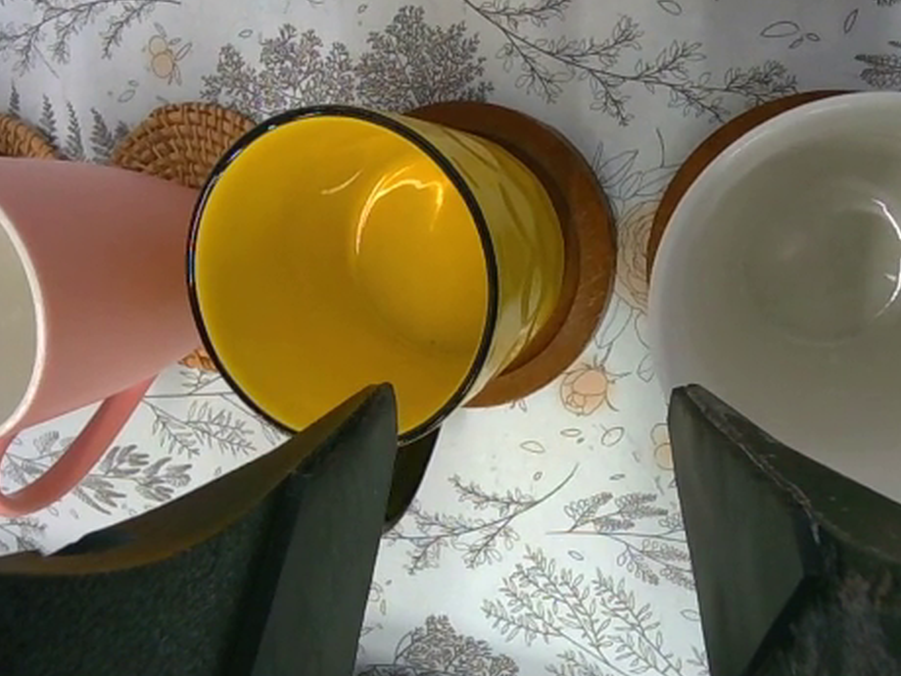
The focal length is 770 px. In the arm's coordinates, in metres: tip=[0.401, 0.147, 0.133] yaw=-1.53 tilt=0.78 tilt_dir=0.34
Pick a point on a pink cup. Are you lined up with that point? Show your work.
Pink cup: pixel (40, 318)
Where the gripper would land, going straight down: (635, 313)
Offset right in the picture ≈ -0.139 m
Offset up in the picture ≈ 0.009 m
Picture right, in the arm's axes = (cos(yaw), sin(yaw)) = (cos(-1.53), sin(-1.53)) = (0.041, -0.999)
Picture up, in the arm's axes = (-sin(yaw), cos(yaw)) = (0.999, 0.041)
Move = offset right × picture right + offset up × picture up = -0.139 × (0.041, -0.999) + 0.009 × (0.999, 0.041) = (0.003, 0.139) m
New position = tip + move = (0.401, 0.147) + (0.003, 0.139) = (0.404, 0.286) m
Distance to move = √(0.003² + 0.139²) = 0.139 m
Lined up (within 0.02 m)? 0.139 ≥ 0.02, so no
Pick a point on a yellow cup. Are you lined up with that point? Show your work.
Yellow cup: pixel (345, 271)
Where the gripper would land, going straight down: (635, 313)
Offset right in the picture ≈ -0.101 m
Offset up in the picture ≈ 0.014 m
Picture right, in the arm's axes = (cos(yaw), sin(yaw)) = (cos(-1.53), sin(-1.53)) = (0.041, -0.999)
Picture up, in the arm's axes = (-sin(yaw), cos(yaw)) = (0.999, 0.041)
Move = offset right × picture right + offset up × picture up = -0.101 × (0.041, -0.999) + 0.014 × (0.999, 0.041) = (0.010, 0.101) m
New position = tip + move = (0.401, 0.147) + (0.010, 0.101) = (0.411, 0.248) m
Distance to move = √(0.010² + 0.101²) = 0.101 m
Lined up (within 0.02 m)? 0.101 ≥ 0.02, so no
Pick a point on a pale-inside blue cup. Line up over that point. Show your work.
Pale-inside blue cup: pixel (880, 287)
Where the gripper would land, going straight down: (635, 313)
Offset right in the picture ≈ 0.077 m
Offset up in the picture ≈ 0.013 m
Picture right, in the arm's axes = (cos(yaw), sin(yaw)) = (cos(-1.53), sin(-1.53)) = (0.041, -0.999)
Picture up, in the arm's axes = (-sin(yaw), cos(yaw)) = (0.999, 0.041)
Move = offset right × picture right + offset up × picture up = 0.077 × (0.041, -0.999) + 0.013 × (0.999, 0.041) = (0.016, -0.076) m
New position = tip + move = (0.401, 0.147) + (0.016, -0.076) = (0.417, 0.071) m
Distance to move = √(0.016² + (-0.076)²) = 0.078 m
Lined up to begin with (within 0.02 m)? 0.078 ≥ 0.02, so no
